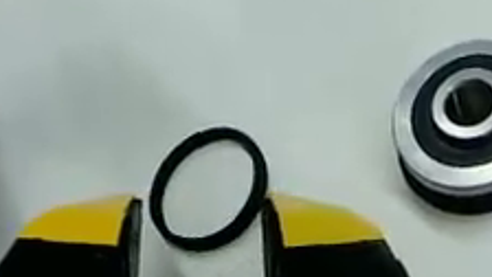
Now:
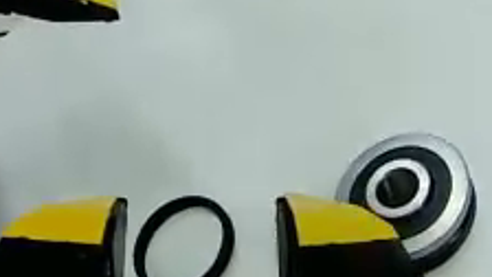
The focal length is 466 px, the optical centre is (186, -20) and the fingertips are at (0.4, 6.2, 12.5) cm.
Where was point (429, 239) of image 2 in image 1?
out of view
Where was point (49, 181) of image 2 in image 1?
[48, 128]
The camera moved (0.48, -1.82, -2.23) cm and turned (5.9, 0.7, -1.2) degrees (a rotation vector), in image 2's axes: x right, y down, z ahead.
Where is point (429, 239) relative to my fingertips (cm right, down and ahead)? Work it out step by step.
Match in image 1: out of view, so can't triangulate
Depth: about 9.9 cm
Right of the camera: about 6.5 cm
Down from the camera: about 7.0 cm
From the fingertips = (right, down, depth) - fingertips = (6.5, 7.0, 9.9) - (0.4, 6.2, 12.5) = (6.1, 0.8, -2.6) cm
Would the fingertips close on that exact spot? no
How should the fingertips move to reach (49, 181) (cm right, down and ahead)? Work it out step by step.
Match in image 1: (48, 128)
Lens distortion: too large to triangulate
Depth: about 24.5 cm
Right of the camera: about -8.0 cm
Down from the camera: about 11.7 cm
From the fingertips = (right, down, depth) - fingertips = (-8.0, 11.7, 24.5) - (0.4, 6.2, 12.5) = (-8.4, 5.5, 12.0) cm
Would the fingertips close on that exact spot? no
